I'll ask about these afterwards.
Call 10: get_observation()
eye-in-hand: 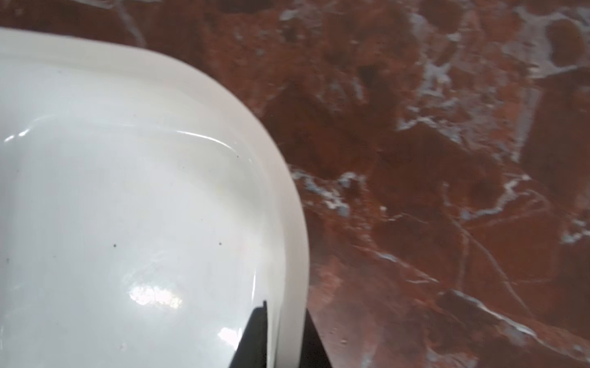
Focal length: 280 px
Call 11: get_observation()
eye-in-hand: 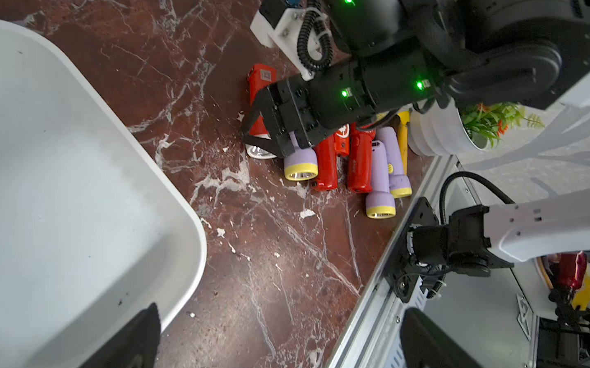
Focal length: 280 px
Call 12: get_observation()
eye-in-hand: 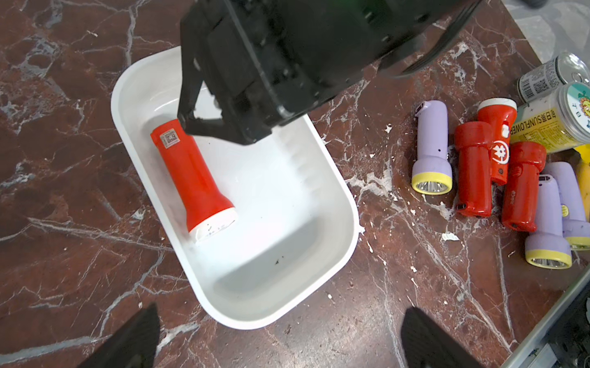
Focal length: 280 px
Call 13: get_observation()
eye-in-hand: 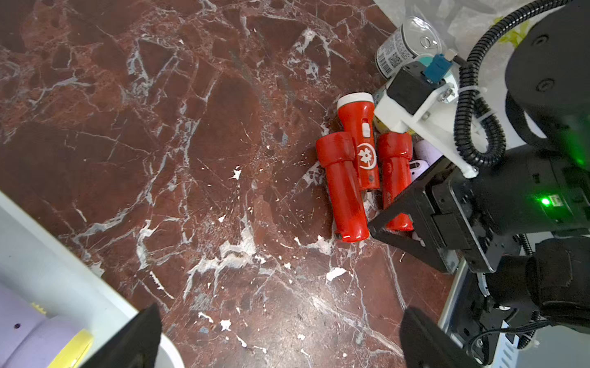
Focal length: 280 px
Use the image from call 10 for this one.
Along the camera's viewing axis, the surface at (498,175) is 13.1 cm out.
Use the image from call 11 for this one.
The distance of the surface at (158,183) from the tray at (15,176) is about 11.6 cm.
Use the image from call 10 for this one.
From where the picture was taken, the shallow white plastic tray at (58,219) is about 12.1 cm away.
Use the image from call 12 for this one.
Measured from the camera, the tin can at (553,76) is 45.9 cm away.
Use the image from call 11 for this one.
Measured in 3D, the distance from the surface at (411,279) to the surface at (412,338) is 45.3 cm.
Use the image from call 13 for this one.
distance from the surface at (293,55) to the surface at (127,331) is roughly 37.7 cm
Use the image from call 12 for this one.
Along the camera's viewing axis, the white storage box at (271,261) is 30.5 cm out.
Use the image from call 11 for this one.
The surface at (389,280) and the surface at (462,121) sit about 29.5 cm from each other.
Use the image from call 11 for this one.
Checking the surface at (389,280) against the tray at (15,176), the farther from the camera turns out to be the surface at (389,280).
